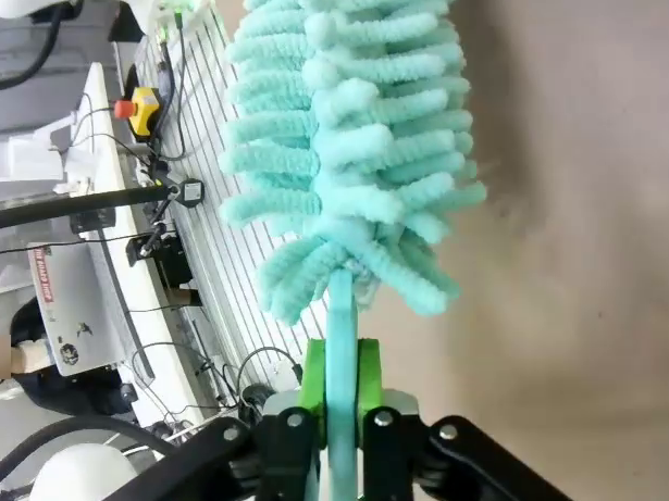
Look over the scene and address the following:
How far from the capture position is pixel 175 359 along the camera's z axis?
69.5 cm

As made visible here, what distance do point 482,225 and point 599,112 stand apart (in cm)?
8.9

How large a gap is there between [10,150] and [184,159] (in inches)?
21.81

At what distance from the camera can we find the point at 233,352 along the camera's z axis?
0.731 m

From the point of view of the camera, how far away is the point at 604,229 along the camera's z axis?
158 mm

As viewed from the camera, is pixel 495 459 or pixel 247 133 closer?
pixel 495 459

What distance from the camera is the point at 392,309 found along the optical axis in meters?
0.261

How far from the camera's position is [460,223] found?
0.704 feet

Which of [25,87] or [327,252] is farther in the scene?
[25,87]

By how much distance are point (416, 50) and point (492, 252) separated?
5.21 inches

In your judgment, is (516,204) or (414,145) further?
(516,204)

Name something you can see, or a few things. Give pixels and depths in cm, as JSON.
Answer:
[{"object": "turquoise fluffy duster", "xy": [348, 134], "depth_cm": 9.8}]

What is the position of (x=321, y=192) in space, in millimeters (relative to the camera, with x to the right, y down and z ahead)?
(-4, -16, 106)

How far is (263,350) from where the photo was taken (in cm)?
66.0

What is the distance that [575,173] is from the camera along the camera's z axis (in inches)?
6.44

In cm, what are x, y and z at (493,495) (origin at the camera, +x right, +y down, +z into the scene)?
(3.6, 5.5, 7.2)

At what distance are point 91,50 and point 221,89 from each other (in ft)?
12.307

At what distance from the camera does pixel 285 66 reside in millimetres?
109
